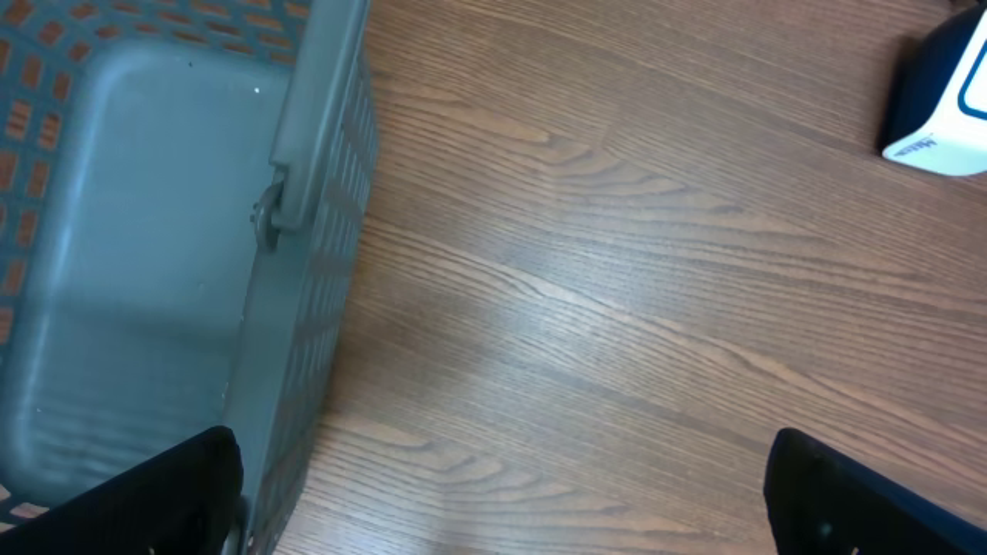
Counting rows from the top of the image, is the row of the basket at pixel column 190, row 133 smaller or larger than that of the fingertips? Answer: smaller
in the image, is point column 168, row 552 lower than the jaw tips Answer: yes
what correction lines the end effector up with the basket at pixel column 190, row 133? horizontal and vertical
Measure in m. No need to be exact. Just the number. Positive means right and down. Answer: [-0.25, +0.00]
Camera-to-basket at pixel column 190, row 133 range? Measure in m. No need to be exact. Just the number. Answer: 0.40
